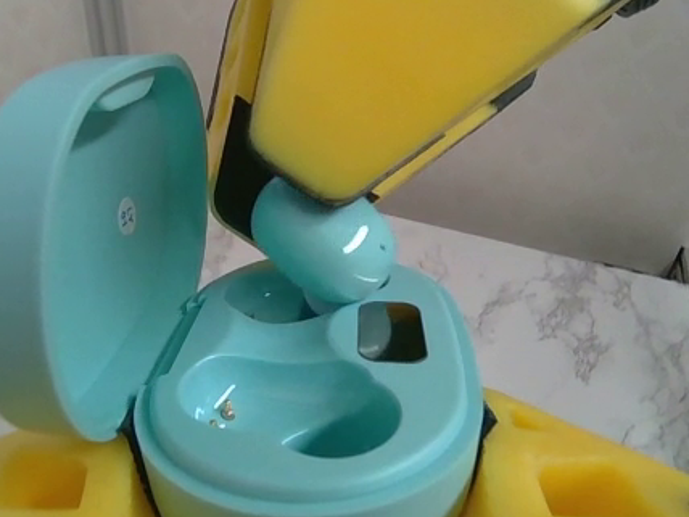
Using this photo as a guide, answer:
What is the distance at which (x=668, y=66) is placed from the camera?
2.064 feet

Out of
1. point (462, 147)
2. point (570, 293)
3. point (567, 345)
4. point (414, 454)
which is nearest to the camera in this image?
point (414, 454)

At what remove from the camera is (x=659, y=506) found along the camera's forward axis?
65 millimetres

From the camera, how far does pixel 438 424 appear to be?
67mm

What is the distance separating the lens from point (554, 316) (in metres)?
0.620

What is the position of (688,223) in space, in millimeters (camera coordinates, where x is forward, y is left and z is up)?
(714, -377, 40)

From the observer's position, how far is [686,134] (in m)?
0.661

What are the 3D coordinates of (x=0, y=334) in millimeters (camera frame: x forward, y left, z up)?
(55, 31, -7)

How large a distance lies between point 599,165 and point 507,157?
0.098 m

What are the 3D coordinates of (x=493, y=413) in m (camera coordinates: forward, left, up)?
(0.080, -0.018, -0.019)

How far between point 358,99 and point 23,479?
0.056 metres

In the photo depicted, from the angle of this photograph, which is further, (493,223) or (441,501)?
(493,223)

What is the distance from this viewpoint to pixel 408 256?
2.234 ft

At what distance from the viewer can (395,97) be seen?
0.071 metres

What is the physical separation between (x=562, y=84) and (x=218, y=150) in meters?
0.644

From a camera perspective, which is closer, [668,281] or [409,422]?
[409,422]

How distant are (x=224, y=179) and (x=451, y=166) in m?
0.693

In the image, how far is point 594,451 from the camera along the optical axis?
0.241 feet

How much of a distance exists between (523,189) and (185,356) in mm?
719

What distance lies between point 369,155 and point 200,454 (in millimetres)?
37

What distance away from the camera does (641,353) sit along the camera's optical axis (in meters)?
0.587

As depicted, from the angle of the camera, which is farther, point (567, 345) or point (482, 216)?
point (482, 216)

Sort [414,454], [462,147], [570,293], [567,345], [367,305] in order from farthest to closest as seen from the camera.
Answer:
[462,147] → [570,293] → [567,345] → [367,305] → [414,454]
